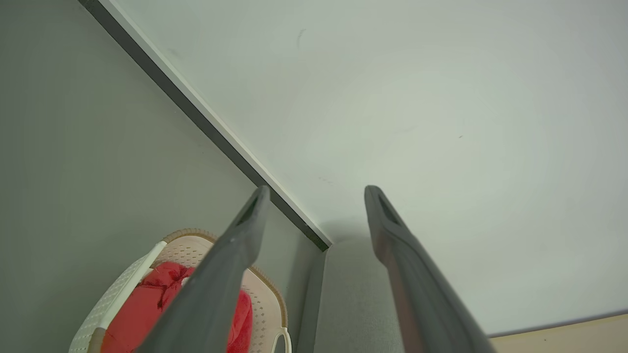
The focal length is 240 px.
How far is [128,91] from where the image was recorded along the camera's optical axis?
1.667ft

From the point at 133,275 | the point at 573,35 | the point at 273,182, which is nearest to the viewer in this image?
the point at 133,275

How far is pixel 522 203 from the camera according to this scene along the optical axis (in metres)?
0.738

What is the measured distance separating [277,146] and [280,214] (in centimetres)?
26.8

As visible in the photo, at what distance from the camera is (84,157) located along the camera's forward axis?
0.398 m

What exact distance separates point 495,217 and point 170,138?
100.2 cm

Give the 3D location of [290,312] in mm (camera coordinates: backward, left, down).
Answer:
(-698, 70, 367)

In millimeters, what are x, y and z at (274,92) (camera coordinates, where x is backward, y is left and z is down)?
(-574, 98, -228)

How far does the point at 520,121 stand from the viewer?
573mm

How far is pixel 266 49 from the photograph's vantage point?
1.680 ft

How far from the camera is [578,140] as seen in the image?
589 millimetres

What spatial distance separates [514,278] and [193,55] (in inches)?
56.73

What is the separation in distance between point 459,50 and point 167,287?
0.724 m

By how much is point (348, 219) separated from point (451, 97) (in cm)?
48.7

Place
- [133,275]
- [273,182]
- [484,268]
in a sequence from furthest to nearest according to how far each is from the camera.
[484,268] → [273,182] → [133,275]

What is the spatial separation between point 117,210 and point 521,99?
2.889 ft

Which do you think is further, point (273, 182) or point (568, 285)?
point (568, 285)

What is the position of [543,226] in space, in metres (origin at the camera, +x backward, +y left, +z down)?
(-0.794, -0.793, 0.135)

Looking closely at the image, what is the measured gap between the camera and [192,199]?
56.0cm

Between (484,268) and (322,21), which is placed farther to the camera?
(484,268)

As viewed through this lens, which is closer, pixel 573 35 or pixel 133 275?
pixel 133 275

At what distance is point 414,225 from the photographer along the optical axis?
0.844 m

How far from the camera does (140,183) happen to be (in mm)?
469
